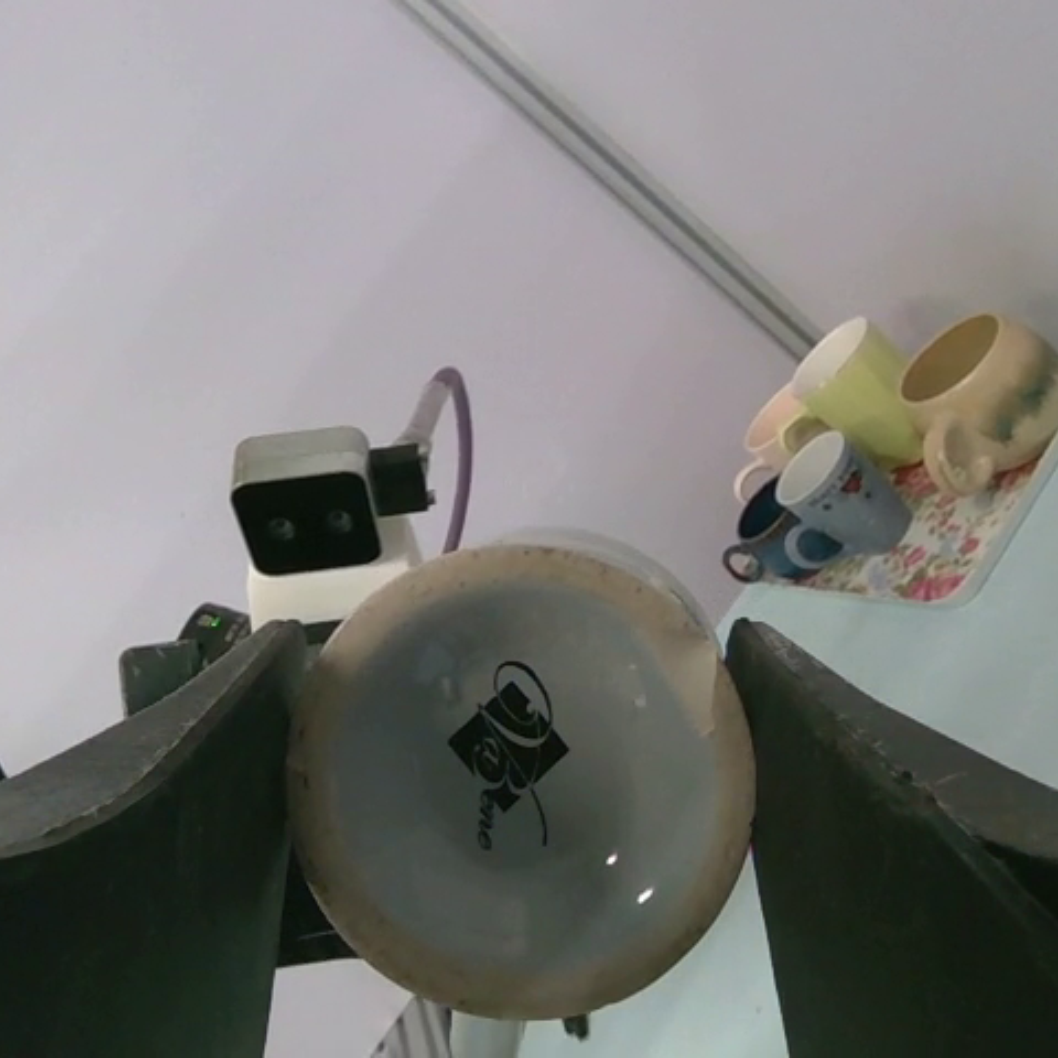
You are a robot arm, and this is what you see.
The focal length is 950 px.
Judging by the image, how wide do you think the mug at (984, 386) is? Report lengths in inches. Around 3.9 in across.
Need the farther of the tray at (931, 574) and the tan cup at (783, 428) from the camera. The tan cup is further away.
